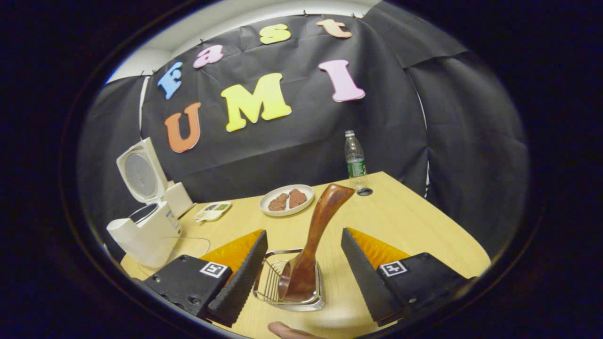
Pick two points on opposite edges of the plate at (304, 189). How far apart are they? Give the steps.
Physical size ≈ 20.8 cm
Edges: (259, 207), (313, 194)
Size in the image = √((313 − 259)² + (207 − 194)²) = 56 px
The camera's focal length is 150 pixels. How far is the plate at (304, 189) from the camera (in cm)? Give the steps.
Distance = focal length × physical size / size in the image = 150 × 20.8 / 56 = 55.7 cm
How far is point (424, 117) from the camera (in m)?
0.605
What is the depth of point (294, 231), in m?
0.369
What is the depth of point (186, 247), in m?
0.319
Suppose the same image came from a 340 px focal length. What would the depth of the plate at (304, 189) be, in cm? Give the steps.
Distance = focal length × physical size / size in the image = 340 × 20.8 / 56 = 126.3 cm
